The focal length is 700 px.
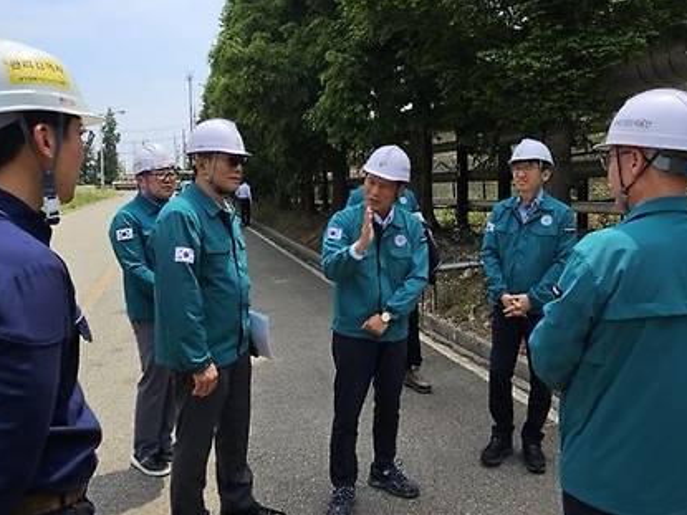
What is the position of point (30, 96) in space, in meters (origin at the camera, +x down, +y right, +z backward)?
(-0.38, -0.74, -1.67)

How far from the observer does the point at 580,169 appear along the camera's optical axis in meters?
11.0

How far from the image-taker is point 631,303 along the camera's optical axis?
6.70ft

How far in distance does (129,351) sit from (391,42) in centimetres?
552

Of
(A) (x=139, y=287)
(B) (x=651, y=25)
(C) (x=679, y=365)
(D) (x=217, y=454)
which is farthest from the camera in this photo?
(B) (x=651, y=25)

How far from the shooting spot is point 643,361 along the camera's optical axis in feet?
6.84

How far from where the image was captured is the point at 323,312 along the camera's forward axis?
10.3m

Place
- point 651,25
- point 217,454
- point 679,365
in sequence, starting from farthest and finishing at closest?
1. point 651,25
2. point 217,454
3. point 679,365

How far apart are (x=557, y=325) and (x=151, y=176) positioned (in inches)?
144

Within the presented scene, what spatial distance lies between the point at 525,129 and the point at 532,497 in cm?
482

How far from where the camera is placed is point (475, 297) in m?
8.78

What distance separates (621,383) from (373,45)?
8.73 m

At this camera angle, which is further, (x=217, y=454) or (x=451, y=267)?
(x=451, y=267)

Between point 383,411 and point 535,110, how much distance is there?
4.66m

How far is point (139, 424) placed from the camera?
486 centimetres

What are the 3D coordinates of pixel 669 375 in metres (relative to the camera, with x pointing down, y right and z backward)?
(0.35, 0.97, -2.08)

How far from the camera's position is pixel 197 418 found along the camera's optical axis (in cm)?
358

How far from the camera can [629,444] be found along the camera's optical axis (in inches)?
83.9

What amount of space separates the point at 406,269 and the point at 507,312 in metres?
0.83

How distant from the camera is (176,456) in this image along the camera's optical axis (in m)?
3.60

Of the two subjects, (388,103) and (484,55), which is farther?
(388,103)

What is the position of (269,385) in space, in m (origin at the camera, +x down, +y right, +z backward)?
(1.18, -0.69, -6.71)

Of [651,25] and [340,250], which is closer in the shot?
[340,250]
